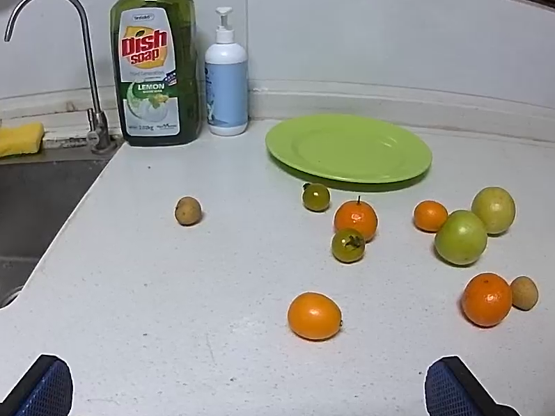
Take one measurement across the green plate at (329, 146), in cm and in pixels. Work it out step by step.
Actual span ≈ 21.9 cm
Edges: (266, 139), (431, 158)
Span in pixels = √((431 − 266)² + (158 − 139)²) = 166 px
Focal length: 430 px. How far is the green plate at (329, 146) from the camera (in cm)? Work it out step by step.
Depth = focal length × actual span ÷ span in pixels = 430 × 21.9 ÷ 166 = 56.7 cm
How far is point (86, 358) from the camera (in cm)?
28.6
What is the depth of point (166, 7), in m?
0.480
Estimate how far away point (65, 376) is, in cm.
9.8
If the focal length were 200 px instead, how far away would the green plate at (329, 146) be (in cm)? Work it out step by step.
Depth = focal length × actual span ÷ span in pixels = 200 × 21.9 ÷ 166 = 26.4 cm
